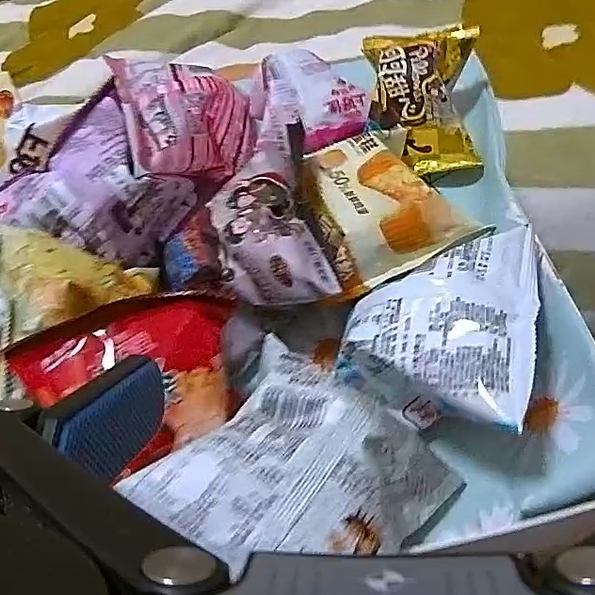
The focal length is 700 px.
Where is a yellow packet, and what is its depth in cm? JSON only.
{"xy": [416, 69], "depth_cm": 45.7}
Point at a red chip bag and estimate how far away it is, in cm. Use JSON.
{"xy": [181, 332], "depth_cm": 29.3}
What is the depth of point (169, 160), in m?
0.417
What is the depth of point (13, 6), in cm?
104.4
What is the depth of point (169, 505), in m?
0.232
